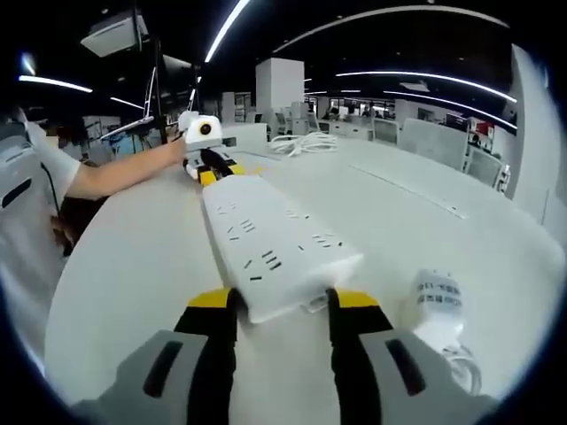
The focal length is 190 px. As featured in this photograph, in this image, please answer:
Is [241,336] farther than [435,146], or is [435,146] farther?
[435,146]

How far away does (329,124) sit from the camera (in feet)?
9.511

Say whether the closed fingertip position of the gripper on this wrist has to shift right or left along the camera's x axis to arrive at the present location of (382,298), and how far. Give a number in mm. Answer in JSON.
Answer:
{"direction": "right", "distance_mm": 64}

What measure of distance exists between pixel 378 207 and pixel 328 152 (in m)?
0.366

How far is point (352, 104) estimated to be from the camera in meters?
4.279

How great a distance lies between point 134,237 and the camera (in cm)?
17.7

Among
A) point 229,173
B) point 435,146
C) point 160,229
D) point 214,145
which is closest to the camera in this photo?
point 160,229

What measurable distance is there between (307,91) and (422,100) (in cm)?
327.6

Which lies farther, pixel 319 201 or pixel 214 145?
pixel 214 145

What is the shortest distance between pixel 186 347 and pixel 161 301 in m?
0.086

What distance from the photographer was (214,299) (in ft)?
0.291

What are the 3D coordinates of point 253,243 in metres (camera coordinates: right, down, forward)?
(-0.021, 0.024, 0.132)

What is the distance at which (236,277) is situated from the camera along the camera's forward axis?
113 millimetres

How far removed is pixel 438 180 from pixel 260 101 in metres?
5.133

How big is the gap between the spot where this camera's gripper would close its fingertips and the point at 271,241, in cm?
3.9

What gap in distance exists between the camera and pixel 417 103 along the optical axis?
3.095 meters

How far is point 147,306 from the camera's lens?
104mm

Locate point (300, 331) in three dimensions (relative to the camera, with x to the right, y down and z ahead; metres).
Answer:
(0.011, 0.077, 0.100)

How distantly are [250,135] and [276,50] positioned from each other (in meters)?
3.351

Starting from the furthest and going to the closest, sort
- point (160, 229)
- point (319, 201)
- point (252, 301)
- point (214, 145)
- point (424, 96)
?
point (424, 96) > point (214, 145) > point (319, 201) > point (160, 229) > point (252, 301)

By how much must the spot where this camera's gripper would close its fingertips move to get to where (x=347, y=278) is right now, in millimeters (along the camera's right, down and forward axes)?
(37, -4, 1)

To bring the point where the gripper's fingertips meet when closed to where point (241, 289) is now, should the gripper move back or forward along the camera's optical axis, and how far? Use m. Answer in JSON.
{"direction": "back", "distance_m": 0.022}

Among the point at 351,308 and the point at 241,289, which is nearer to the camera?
the point at 351,308

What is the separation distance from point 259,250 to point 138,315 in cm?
11.4

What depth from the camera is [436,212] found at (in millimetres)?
230

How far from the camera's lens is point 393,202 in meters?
0.259

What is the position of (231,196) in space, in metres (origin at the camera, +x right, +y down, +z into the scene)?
(-0.059, -0.016, 0.208)
